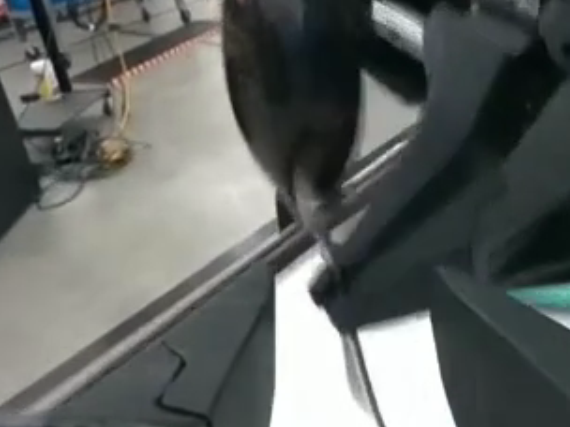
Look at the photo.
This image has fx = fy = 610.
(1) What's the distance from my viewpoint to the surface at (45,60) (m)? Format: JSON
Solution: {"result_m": 3.47}
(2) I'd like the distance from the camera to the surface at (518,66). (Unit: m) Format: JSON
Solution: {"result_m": 0.15}
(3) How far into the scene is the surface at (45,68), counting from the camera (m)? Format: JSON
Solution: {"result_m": 3.48}
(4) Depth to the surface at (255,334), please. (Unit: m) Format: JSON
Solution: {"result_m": 0.08}
